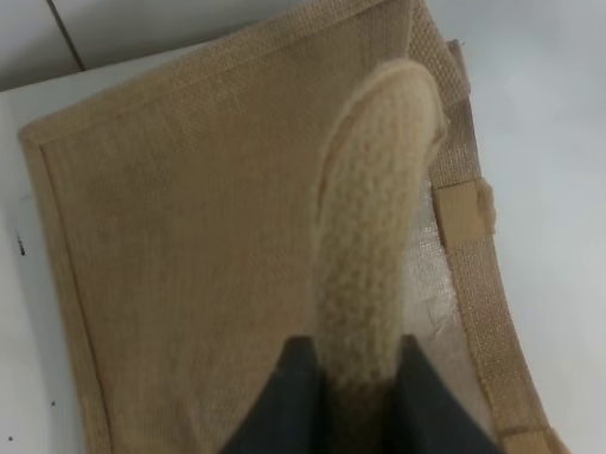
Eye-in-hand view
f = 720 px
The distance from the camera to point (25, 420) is 38 cm.
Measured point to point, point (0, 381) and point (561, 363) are 29 cm apart.
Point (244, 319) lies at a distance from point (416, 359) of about 24 cm.
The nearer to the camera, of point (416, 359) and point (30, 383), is point (416, 359).
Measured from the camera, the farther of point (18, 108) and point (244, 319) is point (18, 108).
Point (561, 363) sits 38 cm from the camera.
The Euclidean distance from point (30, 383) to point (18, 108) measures 15 cm.
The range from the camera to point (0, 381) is 38 cm.
